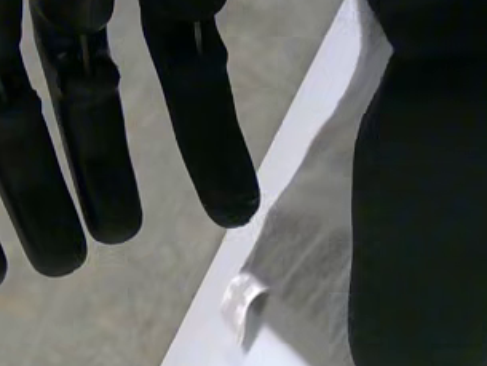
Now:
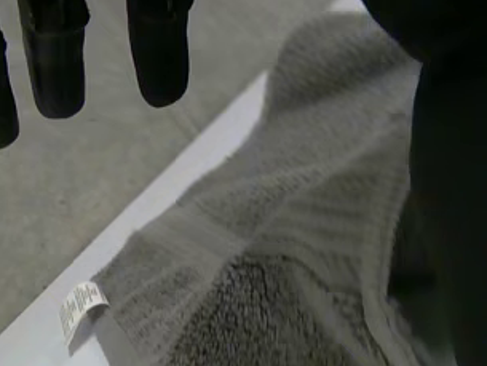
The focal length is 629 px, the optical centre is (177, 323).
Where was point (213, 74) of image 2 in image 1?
[291, 26]
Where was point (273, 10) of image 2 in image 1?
out of view
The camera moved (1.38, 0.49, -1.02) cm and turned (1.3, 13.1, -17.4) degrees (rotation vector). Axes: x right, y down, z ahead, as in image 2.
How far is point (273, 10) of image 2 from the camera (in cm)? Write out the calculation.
Same point in image 1: out of view, so can't triangulate
Depth ≈ 67.9 cm
